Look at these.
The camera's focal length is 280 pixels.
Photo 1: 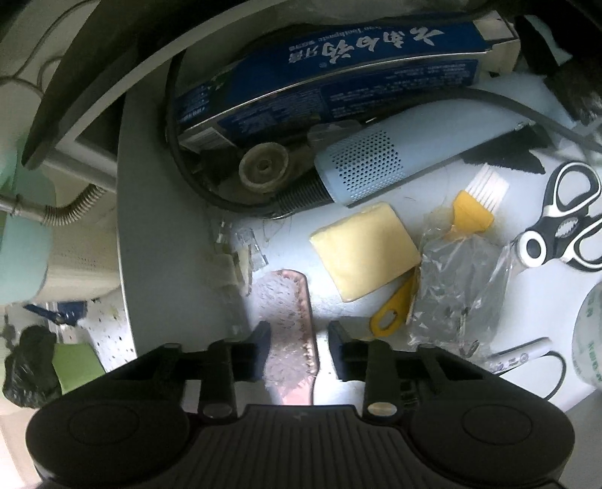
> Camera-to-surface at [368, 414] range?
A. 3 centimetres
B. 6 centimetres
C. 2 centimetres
B. 6 centimetres
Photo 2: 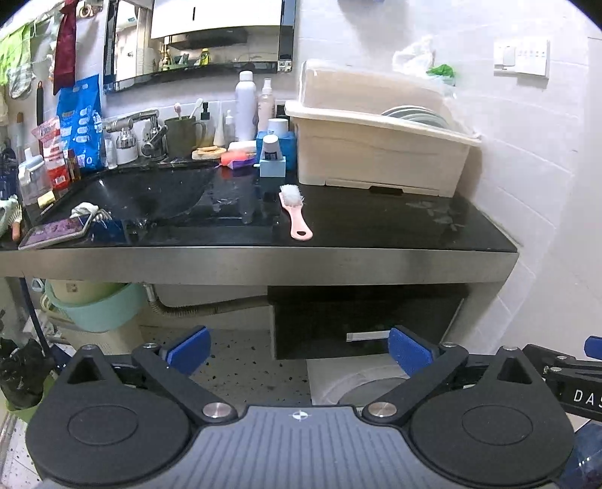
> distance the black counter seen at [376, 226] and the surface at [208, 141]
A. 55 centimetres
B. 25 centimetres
A. 55 centimetres
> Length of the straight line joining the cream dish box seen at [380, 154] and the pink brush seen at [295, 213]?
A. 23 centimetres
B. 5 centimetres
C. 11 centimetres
A. 23 centimetres
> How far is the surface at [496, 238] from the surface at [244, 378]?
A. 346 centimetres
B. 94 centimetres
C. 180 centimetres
B. 94 centimetres
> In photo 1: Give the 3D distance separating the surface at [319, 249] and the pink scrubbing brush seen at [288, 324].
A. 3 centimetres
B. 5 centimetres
B. 5 centimetres
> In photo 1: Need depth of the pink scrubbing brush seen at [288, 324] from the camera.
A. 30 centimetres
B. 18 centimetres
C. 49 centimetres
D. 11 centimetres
B. 18 centimetres
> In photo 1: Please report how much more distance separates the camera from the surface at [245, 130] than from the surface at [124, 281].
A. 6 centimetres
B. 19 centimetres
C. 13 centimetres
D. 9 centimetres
A. 6 centimetres
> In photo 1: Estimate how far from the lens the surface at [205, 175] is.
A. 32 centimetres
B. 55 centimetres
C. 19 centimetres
C. 19 centimetres
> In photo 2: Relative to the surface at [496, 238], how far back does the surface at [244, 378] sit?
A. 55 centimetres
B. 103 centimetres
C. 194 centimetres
A. 55 centimetres
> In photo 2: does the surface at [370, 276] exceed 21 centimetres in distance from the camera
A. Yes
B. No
A. Yes
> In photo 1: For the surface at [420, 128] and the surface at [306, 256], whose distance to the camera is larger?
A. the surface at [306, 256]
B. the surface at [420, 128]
A. the surface at [306, 256]
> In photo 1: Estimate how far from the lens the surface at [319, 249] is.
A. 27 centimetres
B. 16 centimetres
B. 16 centimetres
